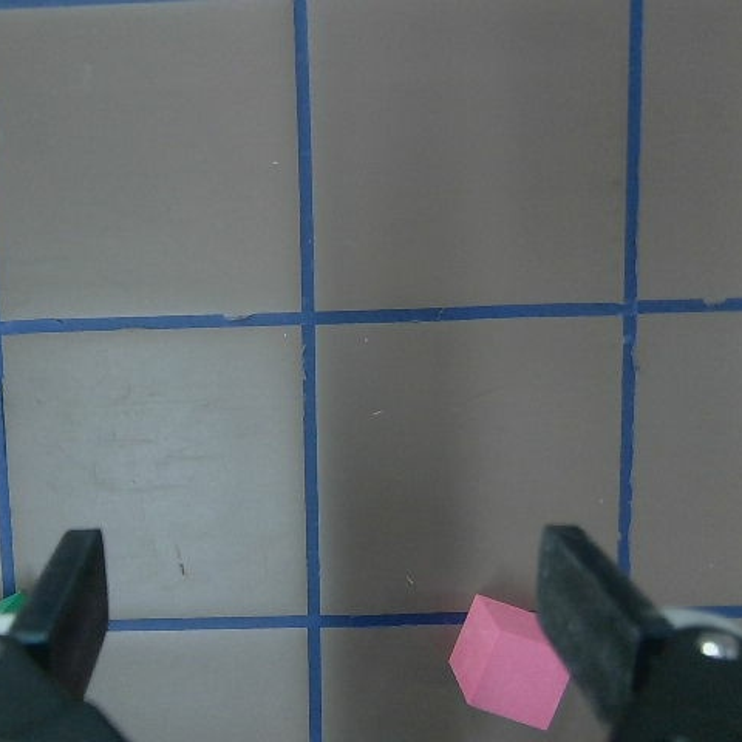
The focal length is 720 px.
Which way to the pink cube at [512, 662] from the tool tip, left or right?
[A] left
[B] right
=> [B]
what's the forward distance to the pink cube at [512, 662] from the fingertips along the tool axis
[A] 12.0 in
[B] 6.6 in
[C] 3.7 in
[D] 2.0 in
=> [A]
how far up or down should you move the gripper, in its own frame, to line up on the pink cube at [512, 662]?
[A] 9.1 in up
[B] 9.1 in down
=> [B]
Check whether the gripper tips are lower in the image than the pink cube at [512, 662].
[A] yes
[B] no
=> [B]
